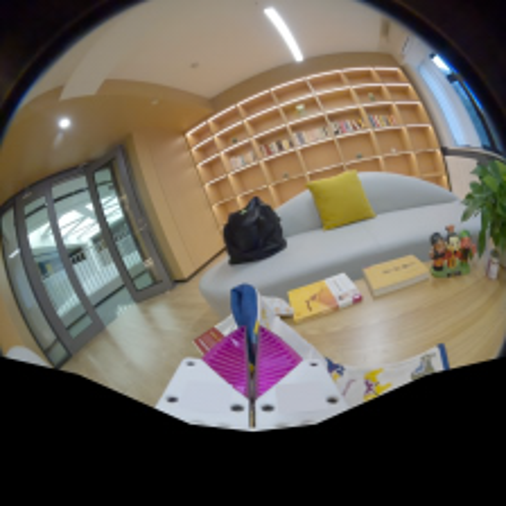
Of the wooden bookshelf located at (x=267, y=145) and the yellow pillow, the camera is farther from the wooden bookshelf.
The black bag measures 34.3 cm across.
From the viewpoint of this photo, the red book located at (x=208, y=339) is 49.6 cm away.
